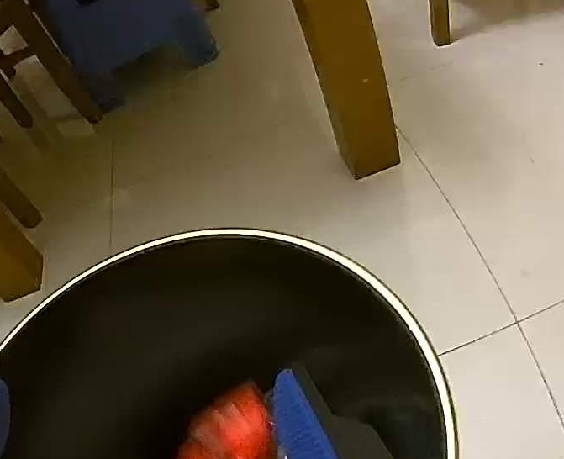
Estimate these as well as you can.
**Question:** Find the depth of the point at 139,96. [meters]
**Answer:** About 1.354 m.

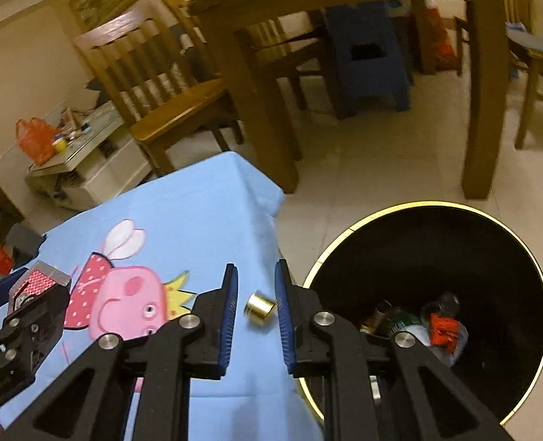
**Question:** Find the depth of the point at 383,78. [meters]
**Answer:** About 1.069 m.

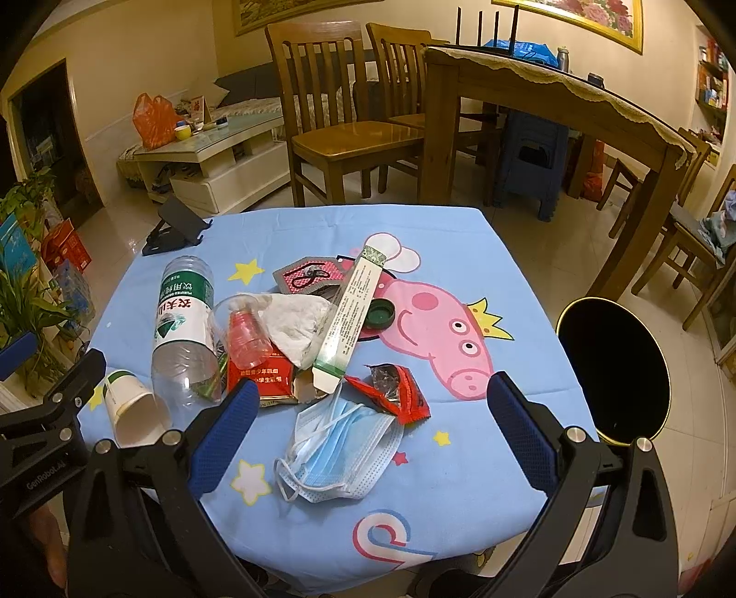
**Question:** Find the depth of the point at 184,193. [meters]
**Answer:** About 1.248 m.

